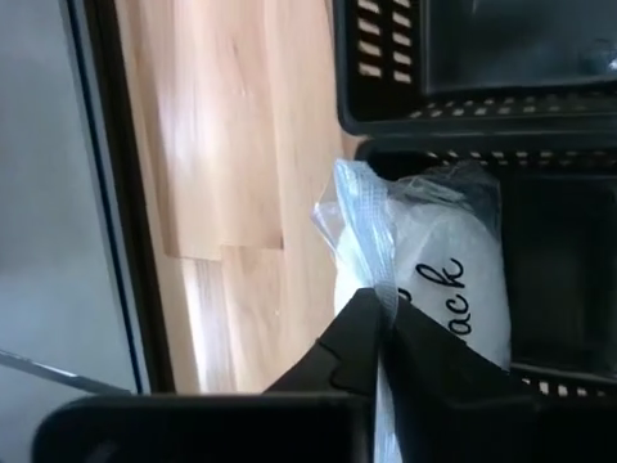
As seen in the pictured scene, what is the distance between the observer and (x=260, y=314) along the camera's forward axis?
240 millimetres

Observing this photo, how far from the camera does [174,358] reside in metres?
0.285

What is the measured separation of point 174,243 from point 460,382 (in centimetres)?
22.5

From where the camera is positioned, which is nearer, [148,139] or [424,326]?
[424,326]

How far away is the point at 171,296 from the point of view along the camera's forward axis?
0.272 meters

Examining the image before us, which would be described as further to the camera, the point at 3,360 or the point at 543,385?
the point at 3,360

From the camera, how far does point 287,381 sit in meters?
0.063

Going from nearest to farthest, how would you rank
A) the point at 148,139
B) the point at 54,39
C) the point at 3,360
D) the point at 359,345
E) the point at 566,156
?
the point at 359,345 < the point at 566,156 < the point at 148,139 < the point at 54,39 < the point at 3,360

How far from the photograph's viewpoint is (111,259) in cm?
26.8

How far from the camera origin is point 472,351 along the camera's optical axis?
0.069 m

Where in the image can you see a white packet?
[441,290]

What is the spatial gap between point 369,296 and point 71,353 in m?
2.184

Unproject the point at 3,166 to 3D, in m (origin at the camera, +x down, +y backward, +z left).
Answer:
(-0.276, -1.860, 1.293)

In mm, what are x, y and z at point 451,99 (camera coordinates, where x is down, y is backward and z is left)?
(-52, -161, -57)

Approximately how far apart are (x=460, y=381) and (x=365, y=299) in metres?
0.039

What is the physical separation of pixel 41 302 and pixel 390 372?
2.246 meters

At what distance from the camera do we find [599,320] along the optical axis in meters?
0.154

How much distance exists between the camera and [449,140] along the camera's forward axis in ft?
0.396
